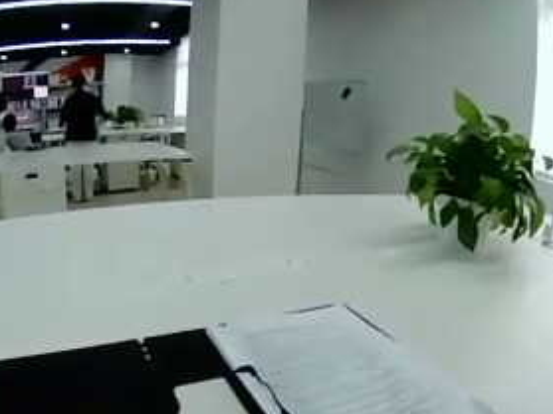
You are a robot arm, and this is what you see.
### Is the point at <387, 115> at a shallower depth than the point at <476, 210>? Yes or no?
no

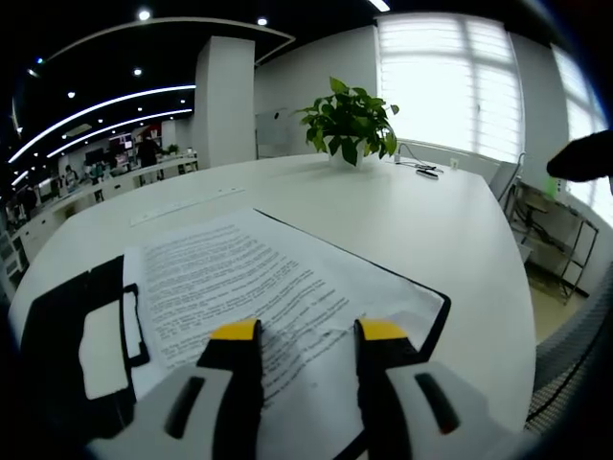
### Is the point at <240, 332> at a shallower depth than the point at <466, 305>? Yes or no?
yes

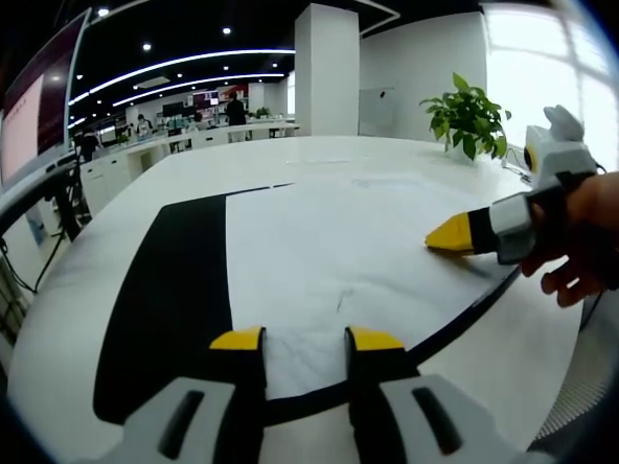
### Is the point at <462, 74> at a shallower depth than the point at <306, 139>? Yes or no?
no

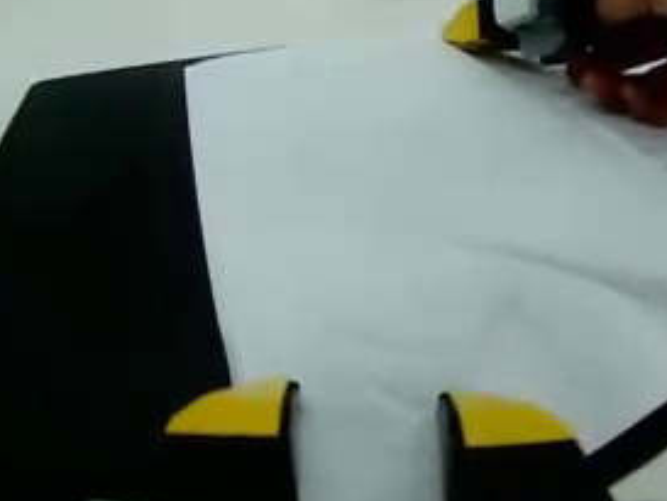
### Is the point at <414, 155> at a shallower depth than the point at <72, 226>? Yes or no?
no

